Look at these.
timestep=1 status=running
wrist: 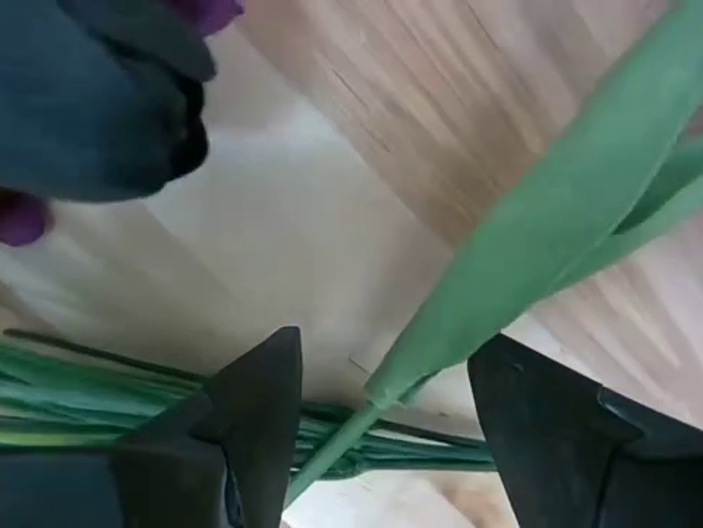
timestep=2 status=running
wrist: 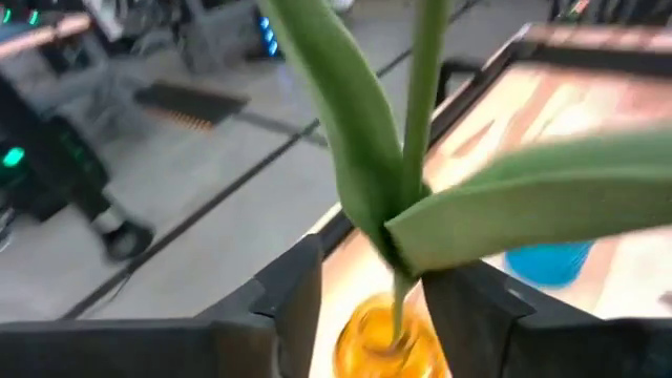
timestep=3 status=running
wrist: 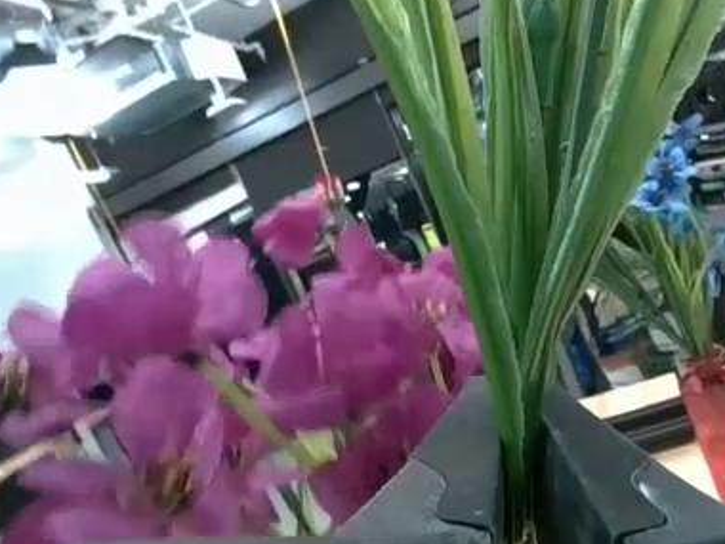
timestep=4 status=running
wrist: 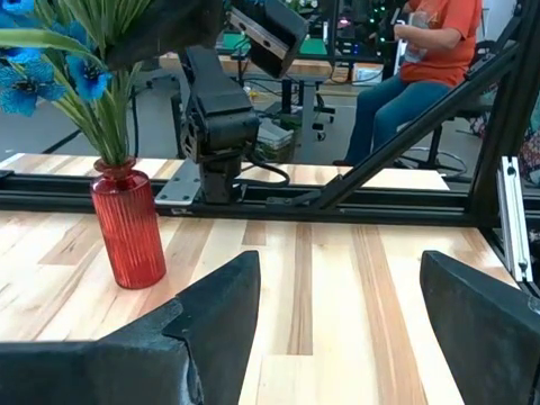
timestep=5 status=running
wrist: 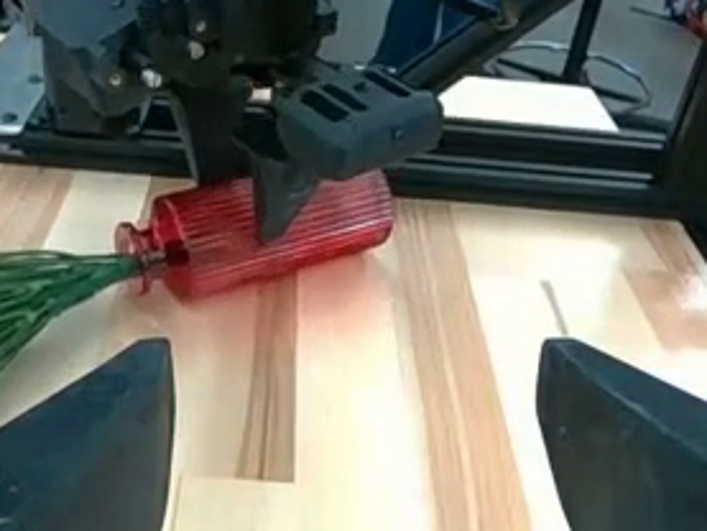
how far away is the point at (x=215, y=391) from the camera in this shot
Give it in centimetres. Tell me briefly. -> The point at (x=215, y=391) sits 35.1 centimeters from the camera.
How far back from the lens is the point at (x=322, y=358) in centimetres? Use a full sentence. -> In camera coordinates, the point at (x=322, y=358) has a depth of 37.7 centimeters.
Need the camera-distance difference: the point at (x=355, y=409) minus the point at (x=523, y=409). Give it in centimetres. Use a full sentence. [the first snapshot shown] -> Subtracting the depth of the point at (x=523, y=409) from that of the point at (x=355, y=409) gives 5.0 centimeters.
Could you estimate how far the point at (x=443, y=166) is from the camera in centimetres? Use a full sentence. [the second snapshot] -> Along the camera's viewing axis, the point at (x=443, y=166) is 44.5 centimeters out.
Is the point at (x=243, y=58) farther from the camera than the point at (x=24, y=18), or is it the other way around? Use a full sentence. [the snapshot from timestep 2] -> Of the point at (x=243, y=58) and the point at (x=24, y=18), the more distant from the viewpoint is the point at (x=243, y=58).
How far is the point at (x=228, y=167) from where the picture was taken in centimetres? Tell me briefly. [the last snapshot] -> The point at (x=228, y=167) sits 38.9 centimeters from the camera.
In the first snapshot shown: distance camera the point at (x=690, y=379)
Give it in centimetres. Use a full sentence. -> From where the picture was taken, the point at (x=690, y=379) is about 12.4 centimeters away.
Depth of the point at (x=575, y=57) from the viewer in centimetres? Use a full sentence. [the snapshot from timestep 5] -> The distance between the lens and the point at (x=575, y=57) is 262.7 centimeters.
